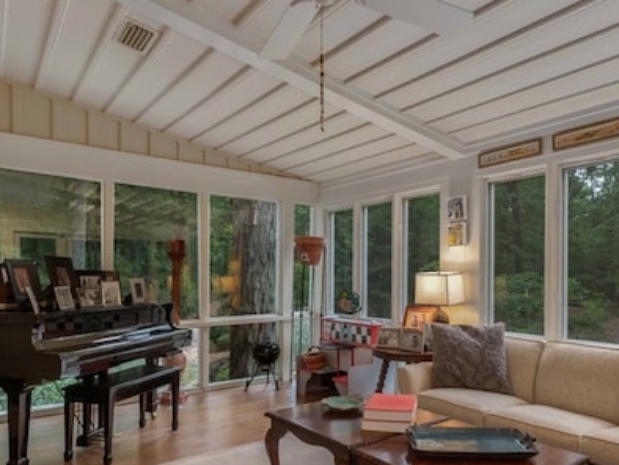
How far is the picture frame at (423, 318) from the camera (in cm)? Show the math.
Edges: (404, 314), (439, 314)
Actual span ≈ 32.6 cm
Span in the image = 439 − 404 = 35 px
Focal length ≈ 490 px
Distance = focal length × actual span ÷ span in the image = 490 × 32.6 ÷ 35 = 456.4 cm
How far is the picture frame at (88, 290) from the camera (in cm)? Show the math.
Edges: (87, 270), (87, 307)
Actual span ≈ 28.6 cm
Span in the image = 307 − 270 = 37 px
Distance = focal length × actual span ÷ span in the image = 490 × 28.6 ÷ 37 = 378.8 cm
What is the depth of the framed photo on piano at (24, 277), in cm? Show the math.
Edges: (12, 258), (25, 300)
Actual span ≈ 29.2 cm
Span in the image = √((25 − 12)² + (300 − 258)²) = 44 px
Distance = focal length × actual span ÷ span in the image = 490 × 29.2 ÷ 44 = 325.2 cm
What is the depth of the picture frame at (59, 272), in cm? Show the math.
Edges: (52, 255), (52, 287)
Actual span ≈ 23.4 cm
Span in the image = 287 − 255 = 32 px
Distance = focal length × actual span ÷ span in the image = 490 × 23.4 ÷ 32 = 358.3 cm
